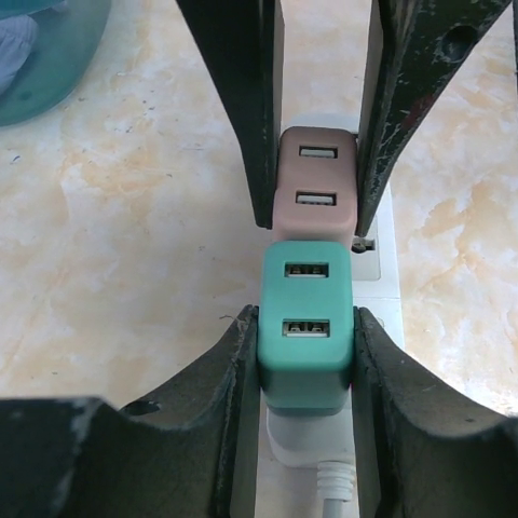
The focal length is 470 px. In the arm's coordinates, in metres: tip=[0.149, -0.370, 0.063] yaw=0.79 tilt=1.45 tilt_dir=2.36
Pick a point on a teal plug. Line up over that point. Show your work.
Teal plug: pixel (308, 302)
Where the gripper would land: (307, 319)
Offset right in the picture ≈ 0.001 m
Offset up in the picture ≈ -0.008 m, ignoring height (the point only appears above the landing spot because of the viewpoint)
Picture right, in the arm's axes = (cos(yaw), sin(yaw)) = (cos(0.79), sin(0.79)) = (0.704, 0.710)
Picture up, in the arm's axes = (-sin(yaw), cos(yaw)) = (-0.710, 0.704)
Move = offset right * picture right + offset up * picture up = 0.001 * (0.704, 0.710) + (-0.008) * (-0.710, 0.704) = (0.006, -0.005) m
Target = tip + move = (0.149, -0.370) + (0.006, -0.005) = (0.155, -0.375) m
Length of the move = sqrt(0.006^2 + (-0.005)^2) = 0.008 m
Lined up before the move (within 0.02 m)? 0.008 < 0.02, so yes
